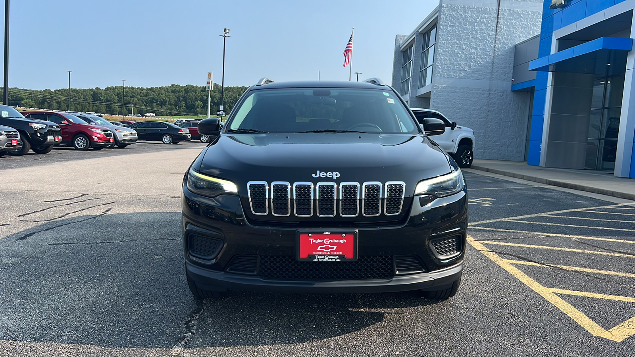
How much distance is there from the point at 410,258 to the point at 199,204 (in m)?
1.26

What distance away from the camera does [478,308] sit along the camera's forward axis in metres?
3.13

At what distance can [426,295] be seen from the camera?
320 centimetres

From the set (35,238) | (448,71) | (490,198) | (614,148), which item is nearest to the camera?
(35,238)

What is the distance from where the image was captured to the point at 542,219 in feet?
22.0

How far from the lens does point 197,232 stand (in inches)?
109

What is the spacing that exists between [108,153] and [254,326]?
17498mm

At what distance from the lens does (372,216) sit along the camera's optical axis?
2.65 meters

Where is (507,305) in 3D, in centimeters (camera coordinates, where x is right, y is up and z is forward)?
(130, -87, 323)

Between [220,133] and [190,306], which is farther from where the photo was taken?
[220,133]

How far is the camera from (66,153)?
1752 centimetres

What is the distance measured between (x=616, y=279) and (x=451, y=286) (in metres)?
1.83

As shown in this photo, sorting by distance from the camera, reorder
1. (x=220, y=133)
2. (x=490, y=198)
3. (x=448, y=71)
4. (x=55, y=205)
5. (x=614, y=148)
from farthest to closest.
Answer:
(x=448, y=71) > (x=614, y=148) > (x=490, y=198) > (x=55, y=205) > (x=220, y=133)

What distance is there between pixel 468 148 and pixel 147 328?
14.6 m

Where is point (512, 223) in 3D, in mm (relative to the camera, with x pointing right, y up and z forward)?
(2597, -600, 6309)

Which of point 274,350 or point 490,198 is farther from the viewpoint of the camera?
point 490,198

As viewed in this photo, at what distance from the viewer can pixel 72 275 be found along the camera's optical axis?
3.69 m

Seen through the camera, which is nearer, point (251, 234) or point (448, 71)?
point (251, 234)

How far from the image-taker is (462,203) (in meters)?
2.87

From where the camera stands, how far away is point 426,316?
2.98 meters

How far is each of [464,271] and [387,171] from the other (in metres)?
1.71

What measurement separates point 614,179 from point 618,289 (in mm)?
11151

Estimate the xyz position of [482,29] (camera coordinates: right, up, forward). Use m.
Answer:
(8.57, 7.74, 24.62)
